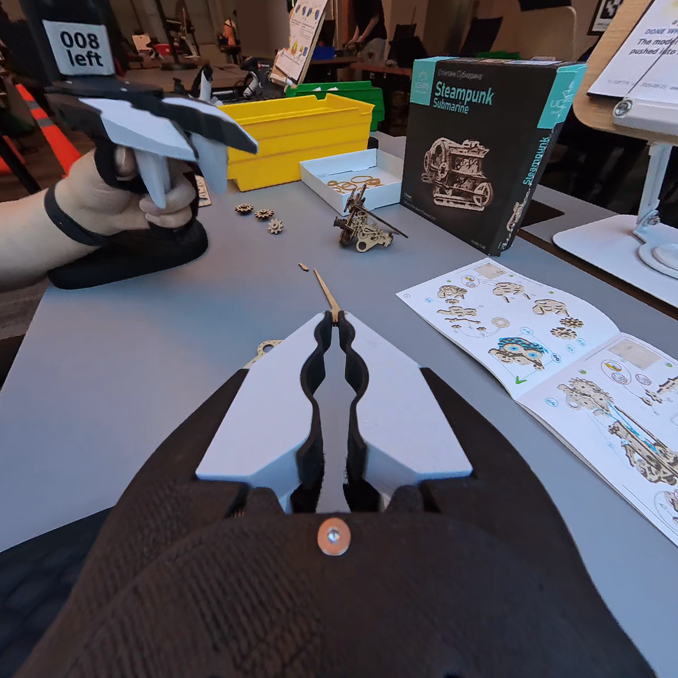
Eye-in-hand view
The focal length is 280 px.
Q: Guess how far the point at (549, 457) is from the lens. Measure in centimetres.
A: The distance from the camera to the point at (549, 457) is 19 centimetres.
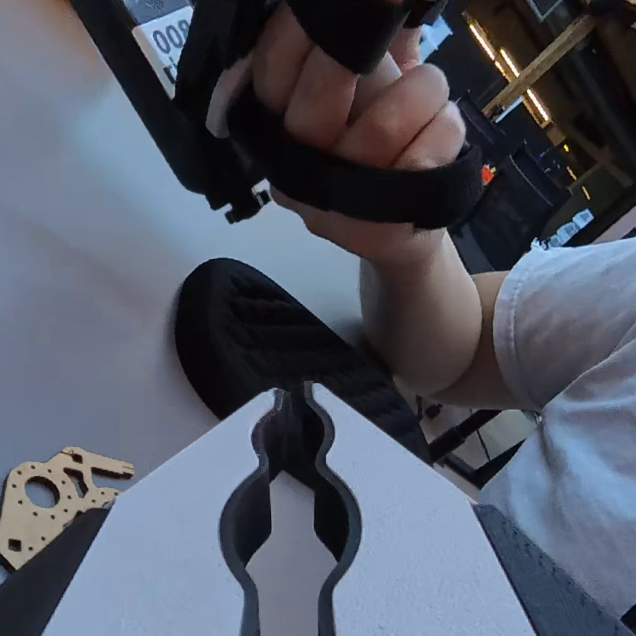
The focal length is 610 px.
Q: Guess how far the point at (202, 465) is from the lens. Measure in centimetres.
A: The distance from the camera to the point at (202, 465) is 10 centimetres.
